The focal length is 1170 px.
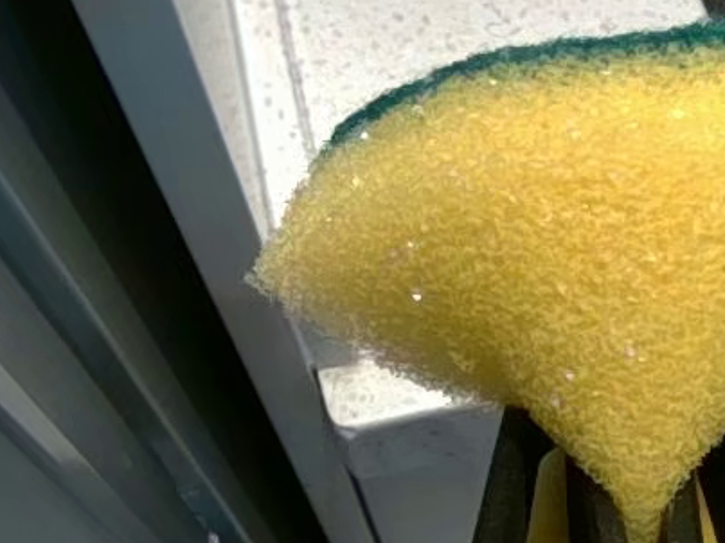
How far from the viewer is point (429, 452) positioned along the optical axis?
0.38 m

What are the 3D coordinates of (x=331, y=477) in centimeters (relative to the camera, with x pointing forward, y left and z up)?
(40.2, 0.9, -7.1)

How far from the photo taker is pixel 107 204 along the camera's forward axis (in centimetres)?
29.0

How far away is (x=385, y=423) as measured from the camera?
0.36 m

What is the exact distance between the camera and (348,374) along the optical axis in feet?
1.19

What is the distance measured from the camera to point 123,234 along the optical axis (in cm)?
29.8

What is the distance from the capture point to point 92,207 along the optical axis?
0.926 ft

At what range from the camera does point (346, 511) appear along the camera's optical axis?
0.42m

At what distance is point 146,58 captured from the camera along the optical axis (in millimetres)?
241

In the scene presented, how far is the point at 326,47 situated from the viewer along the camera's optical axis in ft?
1.42
